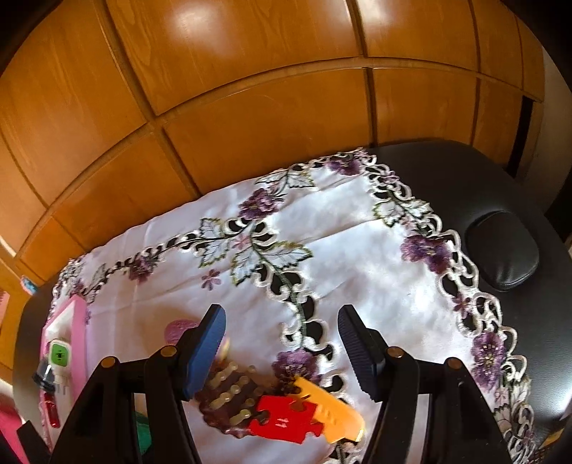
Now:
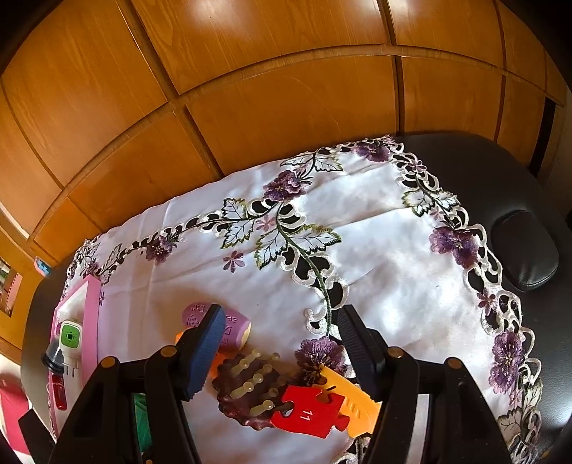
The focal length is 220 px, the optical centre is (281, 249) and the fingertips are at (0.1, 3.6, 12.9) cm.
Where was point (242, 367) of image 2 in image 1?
[220, 379]
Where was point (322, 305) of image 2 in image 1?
[295, 318]
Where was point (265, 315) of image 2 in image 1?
[241, 330]
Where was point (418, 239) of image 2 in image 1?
[389, 250]
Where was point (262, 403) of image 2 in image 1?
[240, 412]
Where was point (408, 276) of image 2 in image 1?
[379, 286]
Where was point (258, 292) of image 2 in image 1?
[234, 308]
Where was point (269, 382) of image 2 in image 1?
[246, 393]
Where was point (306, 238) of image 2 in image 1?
[279, 254]
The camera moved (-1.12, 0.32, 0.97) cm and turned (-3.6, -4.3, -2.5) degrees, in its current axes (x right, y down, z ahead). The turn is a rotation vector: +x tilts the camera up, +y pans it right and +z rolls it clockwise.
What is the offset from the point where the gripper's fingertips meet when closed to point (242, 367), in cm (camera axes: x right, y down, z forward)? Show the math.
In image 1: (220, 379)
Lens distortion: too large to triangulate
Depth ~ 13.0 cm
Right of the camera ~ -2.6 cm
Down from the camera ~ 7.9 cm
Offset = (right, down, depth) - fingertips = (-2.6, 7.9, 13.0) - (0.1, 3.6, 12.9) = (-2.7, 4.3, 0.1) cm
Would closing now pinch that exact spot? no
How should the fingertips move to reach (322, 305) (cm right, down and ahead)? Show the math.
In image 1: (295, 318)
Lens distortion: too large to triangulate
Depth ~ 19.2 cm
Right of the camera ~ 3.7 cm
Down from the camera ~ 5.0 cm
Offset = (right, down, depth) - fingertips = (3.7, 5.0, 19.2) - (0.1, 3.6, 12.9) = (3.6, 1.4, 6.3) cm
Would closing now pinch that exact spot? no
